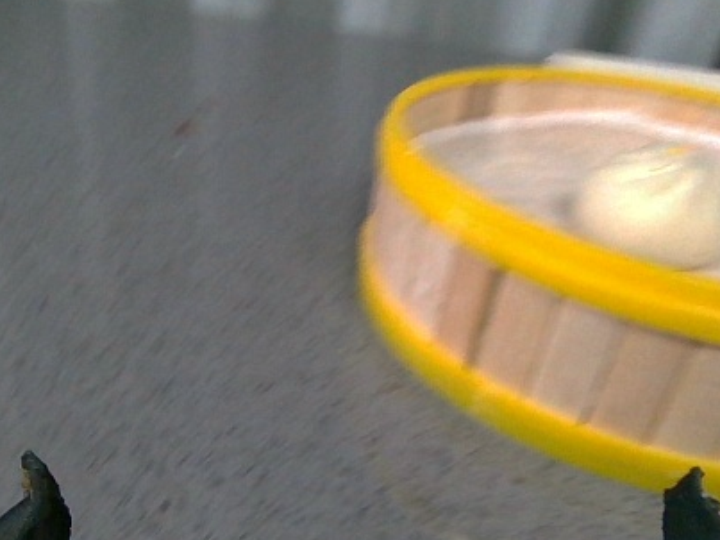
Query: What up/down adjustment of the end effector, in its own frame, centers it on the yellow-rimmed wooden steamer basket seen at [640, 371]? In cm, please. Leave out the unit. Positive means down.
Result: 2.7
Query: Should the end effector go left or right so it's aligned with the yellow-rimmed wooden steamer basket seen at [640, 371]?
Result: right
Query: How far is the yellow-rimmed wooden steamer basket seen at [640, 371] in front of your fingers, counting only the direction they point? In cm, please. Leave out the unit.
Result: 8.3
